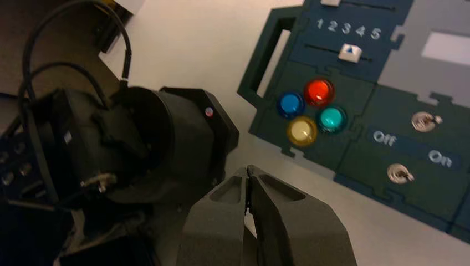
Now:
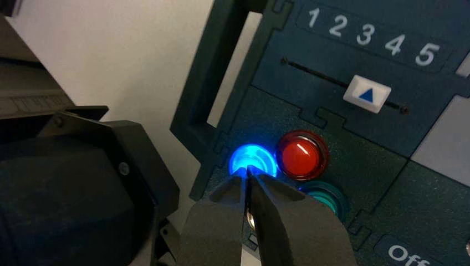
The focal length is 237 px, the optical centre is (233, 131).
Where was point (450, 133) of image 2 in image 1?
[393, 67]
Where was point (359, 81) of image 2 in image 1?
[345, 45]
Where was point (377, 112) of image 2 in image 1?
[356, 61]
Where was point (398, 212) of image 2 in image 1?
[375, 113]
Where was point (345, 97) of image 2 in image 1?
[339, 56]
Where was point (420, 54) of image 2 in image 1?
[373, 33]
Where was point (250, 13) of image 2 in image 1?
[283, 30]
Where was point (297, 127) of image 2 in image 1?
[315, 77]
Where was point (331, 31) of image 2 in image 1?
[329, 28]
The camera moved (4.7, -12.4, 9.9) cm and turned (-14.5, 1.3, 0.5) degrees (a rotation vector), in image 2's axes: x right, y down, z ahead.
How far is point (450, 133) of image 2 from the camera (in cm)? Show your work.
Same point in image 1: (393, 67)
Lens distortion: small
With the camera's turn undone = (393, 67) rotated by (14.5, -1.3, -0.5) degrees = (401, -4)
Parallax in y = -4 - 133 = -137 px
Pixels from centre = -4 - 131 = -135 px
Depth = (focal length * move down - pixels from centre * move ahead) / parallax = (237 * (-12.4) - (-135) * 9.9) / (-137) = (-2938.8 - (-1336.5)) / (-137) = -1602.3 / (-137) = 11.7 cm
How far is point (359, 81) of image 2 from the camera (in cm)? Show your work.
Same point in image 1: (345, 45)
Lens distortion: small
With the camera's turn undone = (345, 45) rotated by (14.5, -1.3, -0.5) degrees = (352, -31)
Parallax in y = -31 - 81 = -112 px
Pixels from centre = -31 - 131 = -162 px
Depth = (focal length * move down - pixels from centre * move ahead) / parallax = (237 * (-12.4) - (-162) * 9.9) / (-112) = (-2938.8 - (-1603.8)) / (-112) = -1335 / (-112) = 11.9 cm
